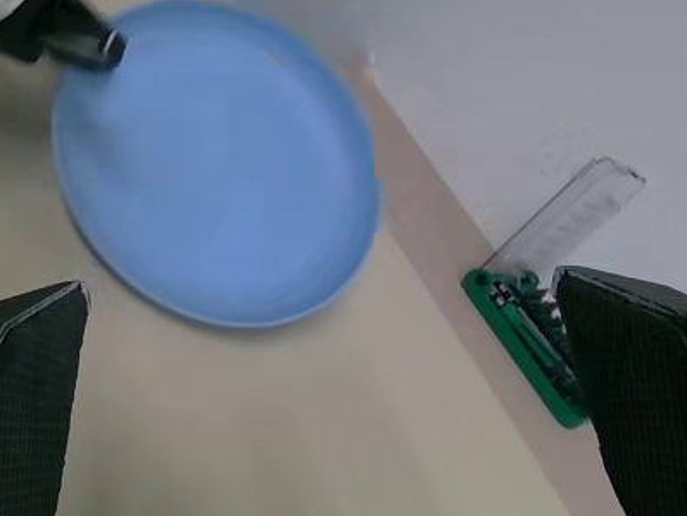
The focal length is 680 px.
What's the range from the camera to the point at (197, 302)? Use centimeters.
Answer: 34.5
Who's farther from the camera here, the point at (88, 233) or the point at (216, 92)?
Answer: point at (216, 92)
Work out how far the point at (259, 207) is from the camera's viewpoint. Use centimeters.
Answer: 40.3
Quick one: depth of the point at (282, 107)? Use centimeters.
Answer: 43.3
Guess how far the point at (294, 366) is from the lens. Use centimeters.
Answer: 37.5
Guess how far the point at (263, 382) is from the lens. Use centimeters.
Answer: 34.8
What distance is there between the point at (294, 366) and the point at (88, 233)? Use centimeters.
Answer: 13.2
